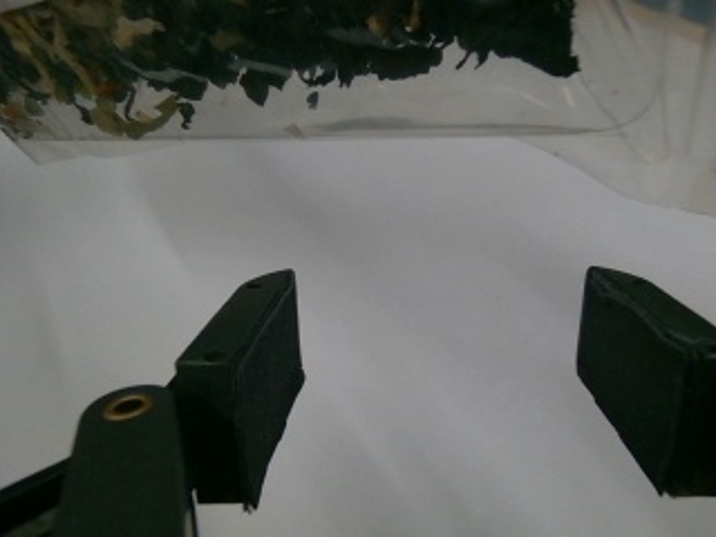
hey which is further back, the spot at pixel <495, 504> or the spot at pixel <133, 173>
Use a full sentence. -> Given the spot at pixel <495, 504> and the spot at pixel <133, 173>, the farther one from the lens is the spot at pixel <133, 173>.
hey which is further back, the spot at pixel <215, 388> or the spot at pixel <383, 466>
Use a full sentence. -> Given the spot at pixel <215, 388> and the spot at pixel <383, 466>, the farther one from the lens is the spot at pixel <383, 466>.
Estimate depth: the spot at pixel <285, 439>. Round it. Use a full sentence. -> From where the picture was taken, the spot at pixel <285, 439> is about 19 centimetres away.
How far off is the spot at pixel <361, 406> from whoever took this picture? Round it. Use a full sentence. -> The distance between the lens and the spot at pixel <361, 406> is 19 centimetres.
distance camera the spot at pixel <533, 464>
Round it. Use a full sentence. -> From the look of it, the spot at pixel <533, 464> is 17 centimetres from the camera.
